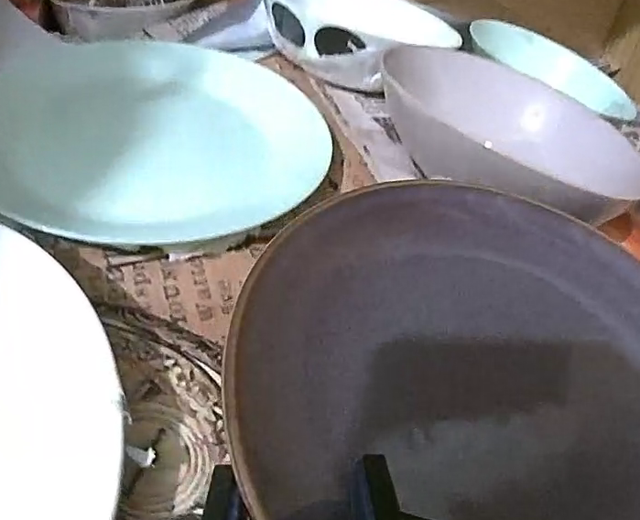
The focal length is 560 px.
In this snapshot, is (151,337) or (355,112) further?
(355,112)

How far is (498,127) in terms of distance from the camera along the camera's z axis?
337 millimetres

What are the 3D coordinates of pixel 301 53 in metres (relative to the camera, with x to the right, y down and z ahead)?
(-0.011, -0.135, 0.349)

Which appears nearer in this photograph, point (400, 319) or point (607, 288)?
point (400, 319)

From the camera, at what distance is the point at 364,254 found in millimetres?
183

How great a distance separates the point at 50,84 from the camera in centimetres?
28.2

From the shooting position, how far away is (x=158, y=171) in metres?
0.248

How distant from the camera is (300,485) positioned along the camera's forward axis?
0.120 meters

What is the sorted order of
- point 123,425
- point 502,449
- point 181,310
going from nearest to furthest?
point 123,425, point 502,449, point 181,310

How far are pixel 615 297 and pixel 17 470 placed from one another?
0.219 meters

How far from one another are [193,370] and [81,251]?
72mm

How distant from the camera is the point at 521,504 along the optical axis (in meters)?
0.149

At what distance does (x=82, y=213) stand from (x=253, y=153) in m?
0.093

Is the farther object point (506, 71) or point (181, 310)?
point (506, 71)

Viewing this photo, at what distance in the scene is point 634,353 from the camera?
19.3 centimetres

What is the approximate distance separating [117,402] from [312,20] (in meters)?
0.268

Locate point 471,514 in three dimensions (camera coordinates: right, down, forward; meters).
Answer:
(0.043, 0.070, 0.142)

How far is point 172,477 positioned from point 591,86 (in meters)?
0.454

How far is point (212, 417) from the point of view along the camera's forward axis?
15.9cm

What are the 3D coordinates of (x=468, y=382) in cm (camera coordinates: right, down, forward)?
(4.8, 3.8, 17.2)

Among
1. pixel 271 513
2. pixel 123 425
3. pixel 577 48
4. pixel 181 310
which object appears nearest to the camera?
pixel 271 513

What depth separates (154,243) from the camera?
0.197m
